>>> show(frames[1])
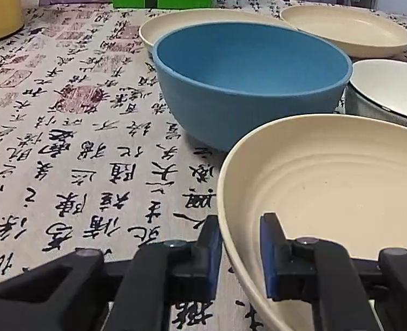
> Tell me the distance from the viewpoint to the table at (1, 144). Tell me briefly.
31.4 centimetres or so.
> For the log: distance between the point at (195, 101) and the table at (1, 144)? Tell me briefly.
Looks like 17.8 centimetres.
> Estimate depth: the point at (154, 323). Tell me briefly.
It's about 7.0 centimetres away.
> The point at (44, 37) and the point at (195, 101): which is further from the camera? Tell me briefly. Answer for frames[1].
My answer is the point at (44, 37).
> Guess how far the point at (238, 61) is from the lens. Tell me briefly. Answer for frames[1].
It's 36.1 centimetres away.
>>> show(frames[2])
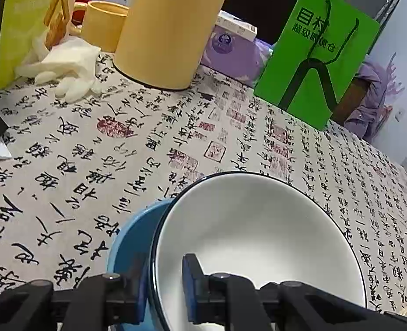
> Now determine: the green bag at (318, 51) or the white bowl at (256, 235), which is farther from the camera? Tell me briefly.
The green bag is more distant.
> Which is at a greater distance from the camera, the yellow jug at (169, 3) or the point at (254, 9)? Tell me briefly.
That's the point at (254, 9).
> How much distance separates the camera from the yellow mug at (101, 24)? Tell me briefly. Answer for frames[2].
I'd estimate 54.4 centimetres.
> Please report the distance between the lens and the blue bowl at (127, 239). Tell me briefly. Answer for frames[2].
Approximately 18.2 centimetres.
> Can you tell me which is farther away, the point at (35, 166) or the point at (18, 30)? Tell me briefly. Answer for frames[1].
The point at (18, 30) is further away.
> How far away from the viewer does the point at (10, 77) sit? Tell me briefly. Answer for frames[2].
It's 36.8 centimetres away.
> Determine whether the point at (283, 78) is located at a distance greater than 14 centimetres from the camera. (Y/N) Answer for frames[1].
Y
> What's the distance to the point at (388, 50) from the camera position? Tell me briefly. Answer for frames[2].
The depth is 245.9 centimetres.
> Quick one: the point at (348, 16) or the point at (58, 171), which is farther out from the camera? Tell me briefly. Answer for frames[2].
It's the point at (348, 16).
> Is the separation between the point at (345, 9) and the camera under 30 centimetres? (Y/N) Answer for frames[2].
N
